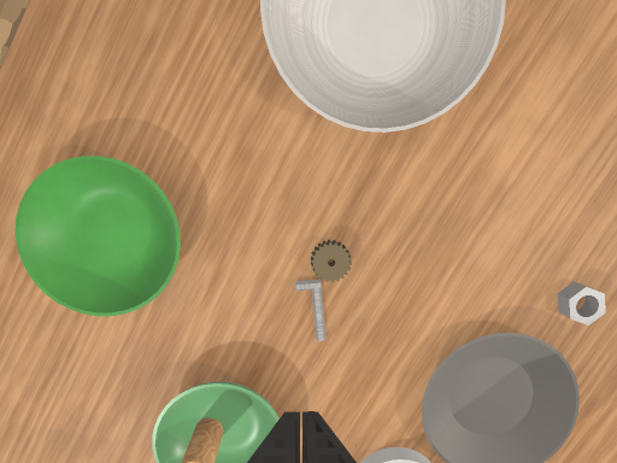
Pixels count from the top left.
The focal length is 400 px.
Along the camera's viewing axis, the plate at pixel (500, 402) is 15.1 inches out.
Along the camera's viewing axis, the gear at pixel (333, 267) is 13.7 inches out.
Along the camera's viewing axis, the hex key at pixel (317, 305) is 14.2 inches out.
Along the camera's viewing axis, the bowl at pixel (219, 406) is 14.9 inches out.
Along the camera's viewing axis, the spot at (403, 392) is 15.2 inches out.
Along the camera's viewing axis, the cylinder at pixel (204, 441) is 13.7 inches out.
